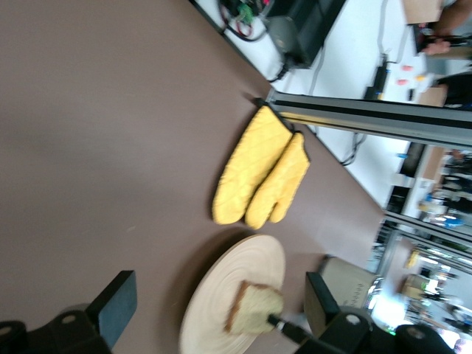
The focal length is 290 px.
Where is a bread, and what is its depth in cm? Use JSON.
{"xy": [258, 300], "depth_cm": 64.3}
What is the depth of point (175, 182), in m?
0.439
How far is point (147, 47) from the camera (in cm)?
35.2
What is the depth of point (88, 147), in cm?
33.0
